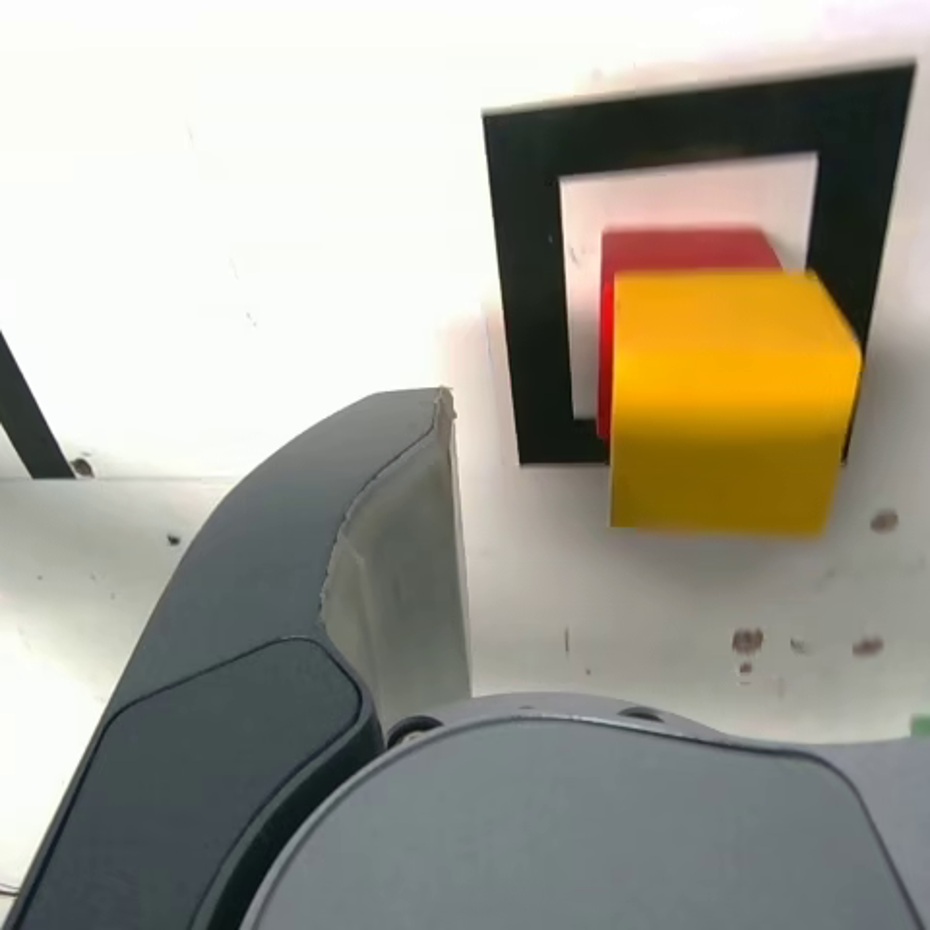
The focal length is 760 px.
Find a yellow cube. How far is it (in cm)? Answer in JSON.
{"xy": [735, 363], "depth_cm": 13.5}
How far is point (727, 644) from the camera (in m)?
0.272
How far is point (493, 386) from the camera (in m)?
0.230
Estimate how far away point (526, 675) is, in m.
0.301
